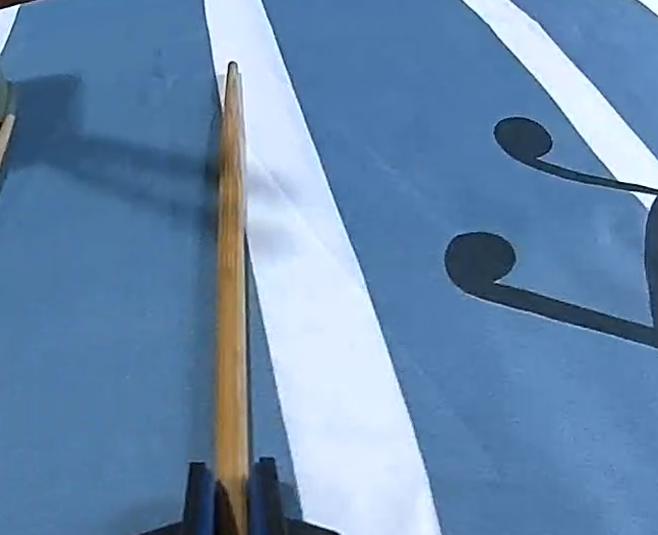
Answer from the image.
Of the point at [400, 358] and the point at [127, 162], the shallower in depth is the point at [400, 358].
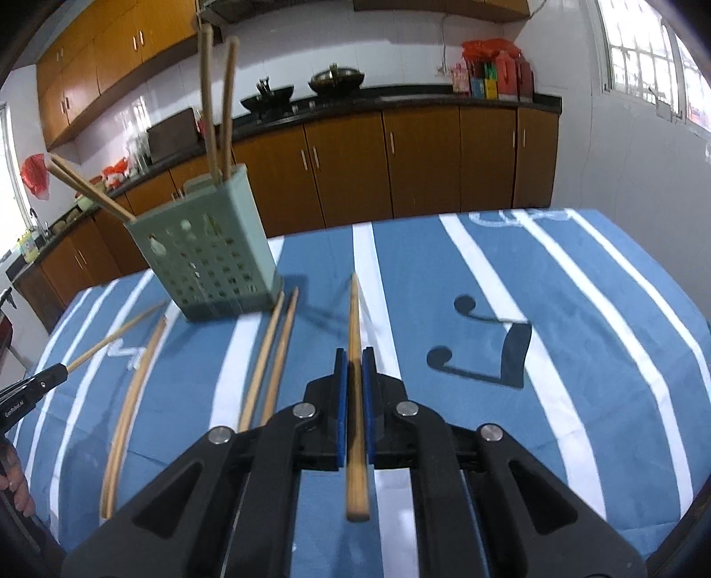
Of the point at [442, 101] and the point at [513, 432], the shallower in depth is the point at [513, 432].
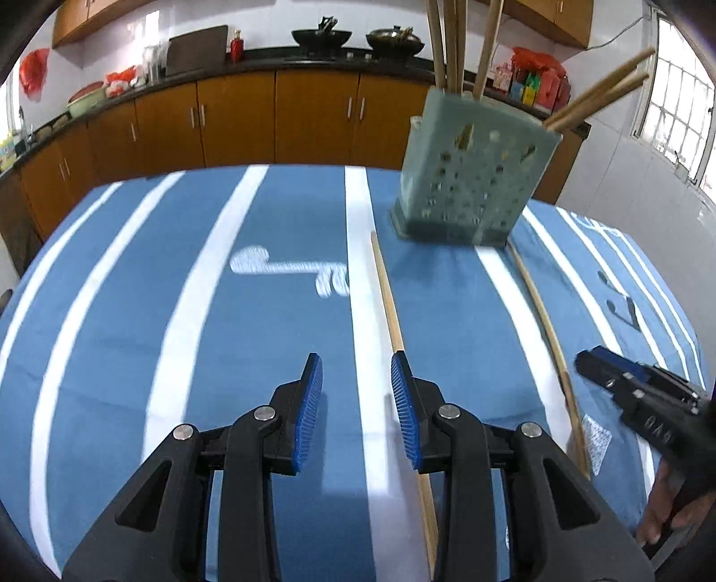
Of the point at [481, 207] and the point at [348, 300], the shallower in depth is the point at [348, 300].
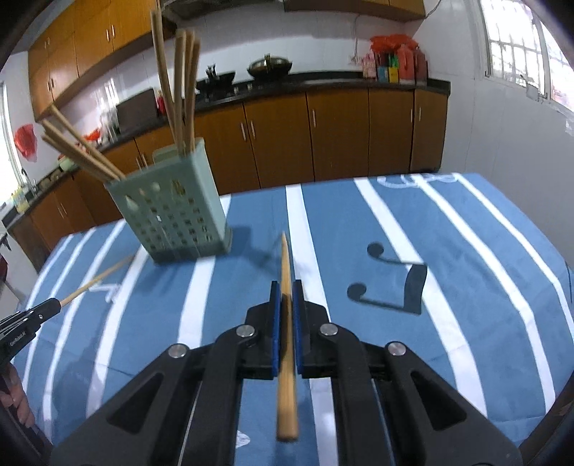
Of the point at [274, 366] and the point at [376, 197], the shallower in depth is the point at [274, 366].
